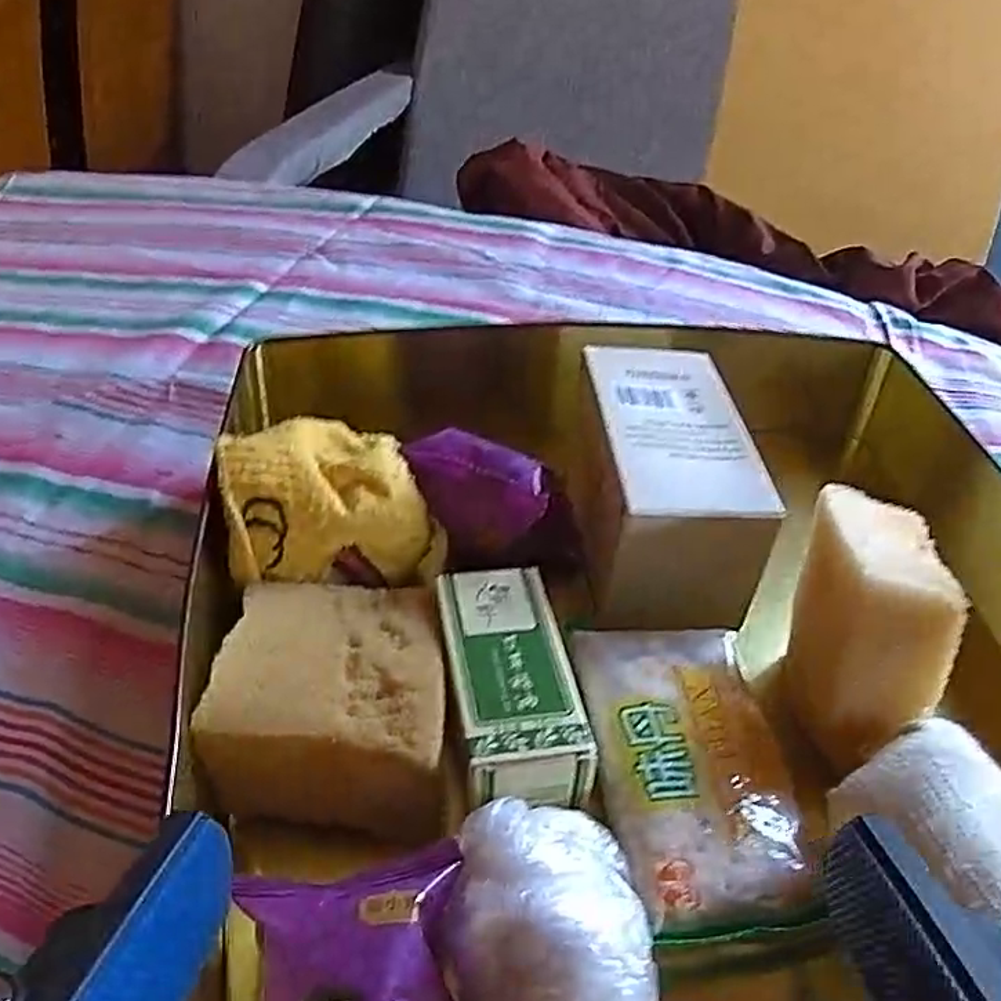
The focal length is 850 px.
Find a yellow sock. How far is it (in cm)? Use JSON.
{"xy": [318, 501], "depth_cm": 24.1}
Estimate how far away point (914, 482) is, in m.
0.335
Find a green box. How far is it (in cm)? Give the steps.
Location: (512, 688)
Edge pixels: (453, 699), (573, 681)
Size in pixels = √((573 − 453)² + (699 − 681)²) = 121 px
Real size ≈ 3.1 cm
Depth = focal length × real size / size in pixels = 850 × 3.1 / 121 = 21.8 cm
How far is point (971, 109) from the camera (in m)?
0.815
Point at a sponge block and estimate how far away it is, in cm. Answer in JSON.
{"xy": [326, 707], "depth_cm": 20.1}
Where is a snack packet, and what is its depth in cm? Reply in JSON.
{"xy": [692, 778], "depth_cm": 20.8}
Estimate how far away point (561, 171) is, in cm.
59.7
